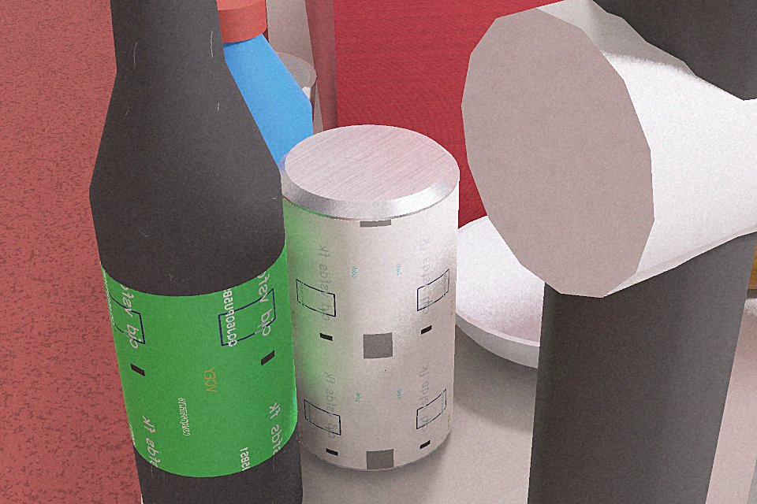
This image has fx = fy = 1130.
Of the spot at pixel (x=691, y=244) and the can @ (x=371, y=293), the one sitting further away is the can @ (x=371, y=293).
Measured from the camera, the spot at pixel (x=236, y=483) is 0.389 m away.
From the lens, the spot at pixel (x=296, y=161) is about 0.401 m away.
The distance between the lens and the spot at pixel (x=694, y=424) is 0.295 m.
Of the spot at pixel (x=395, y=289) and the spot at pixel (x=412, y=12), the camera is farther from the spot at pixel (x=412, y=12).
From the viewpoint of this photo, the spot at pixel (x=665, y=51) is 0.235 m away.
